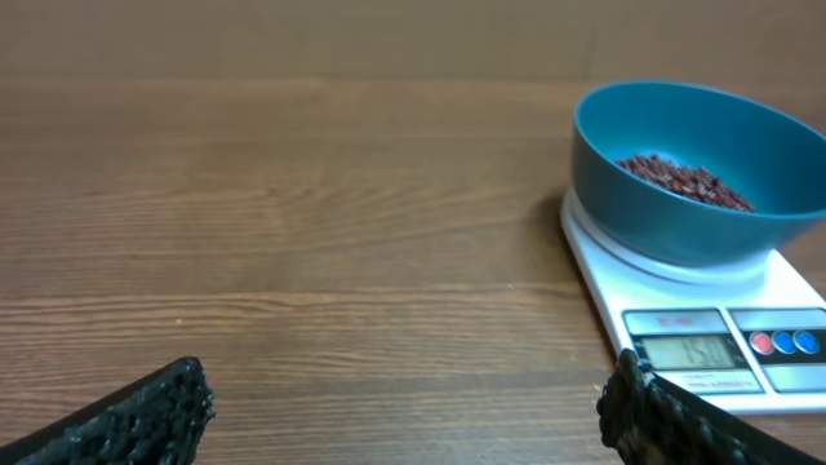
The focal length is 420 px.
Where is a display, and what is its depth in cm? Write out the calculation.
Pixel: (687, 353)
Opposite edges: (687, 336), (689, 368)
Size in pixels = sqrt((689 - 687)^2 + (368 - 336)^2) = 32 px
Physical size: about 2.1 cm
Distance from the camera = focal length * physical size / size in pixels = 420 * 2.1 / 32 = 27.6 cm
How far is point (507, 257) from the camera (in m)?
0.335
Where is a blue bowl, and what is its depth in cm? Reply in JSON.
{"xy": [692, 123], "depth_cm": 34.7}
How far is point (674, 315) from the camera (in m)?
0.273
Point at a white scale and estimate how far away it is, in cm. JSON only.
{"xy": [720, 323], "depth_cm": 27.0}
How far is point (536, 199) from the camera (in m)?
0.391
